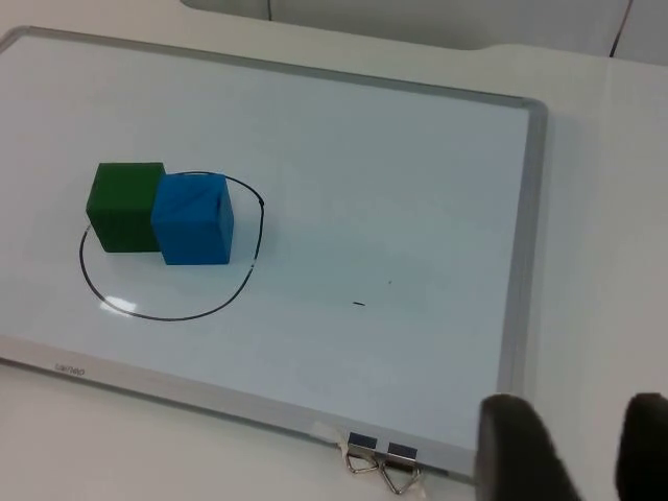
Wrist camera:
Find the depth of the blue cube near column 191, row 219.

443 millimetres

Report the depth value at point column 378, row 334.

441 millimetres

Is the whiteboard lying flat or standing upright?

Lying flat

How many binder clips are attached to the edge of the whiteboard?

Two

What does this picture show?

A green cube and a blue cube sit side by side on a grey-framed whiteboard, partly inside a hand-drawn black loop, with two binder clips on the board's near edge and dark gripper fingers in the corner.

